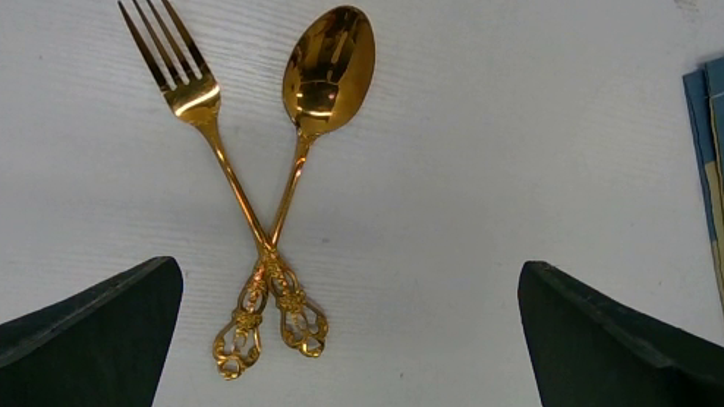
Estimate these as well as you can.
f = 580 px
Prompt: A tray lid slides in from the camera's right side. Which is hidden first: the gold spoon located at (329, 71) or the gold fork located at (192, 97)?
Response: the gold spoon

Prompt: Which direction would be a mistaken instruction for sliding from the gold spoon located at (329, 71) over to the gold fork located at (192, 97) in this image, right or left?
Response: right

